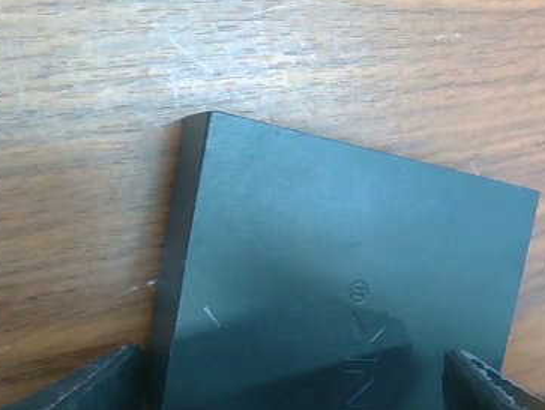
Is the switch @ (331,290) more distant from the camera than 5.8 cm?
yes
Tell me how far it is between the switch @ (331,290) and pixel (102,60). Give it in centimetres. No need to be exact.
8 cm
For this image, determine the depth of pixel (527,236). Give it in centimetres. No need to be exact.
16 cm
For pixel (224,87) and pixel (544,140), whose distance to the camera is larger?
pixel (544,140)
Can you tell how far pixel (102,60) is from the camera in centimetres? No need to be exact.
14 cm
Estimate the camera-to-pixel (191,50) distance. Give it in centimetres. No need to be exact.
15 cm
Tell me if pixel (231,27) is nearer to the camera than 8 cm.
no
